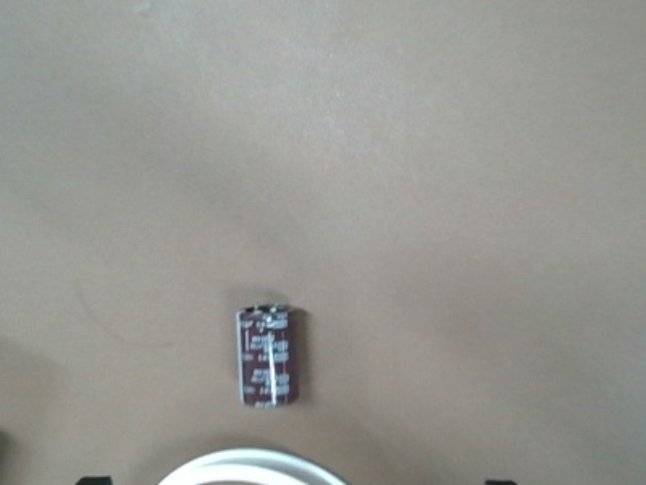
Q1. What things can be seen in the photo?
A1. A dark capacitor with white printing lies on a plain brownish surface, with part of a white rounded object and small dark shapes at the bottom edge.

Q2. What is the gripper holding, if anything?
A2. Nothing that can be seen

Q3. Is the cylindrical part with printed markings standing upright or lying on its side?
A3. Lying on its side

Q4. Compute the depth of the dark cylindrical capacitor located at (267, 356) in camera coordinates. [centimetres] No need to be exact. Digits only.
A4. 30

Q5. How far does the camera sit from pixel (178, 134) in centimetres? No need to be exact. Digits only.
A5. 33

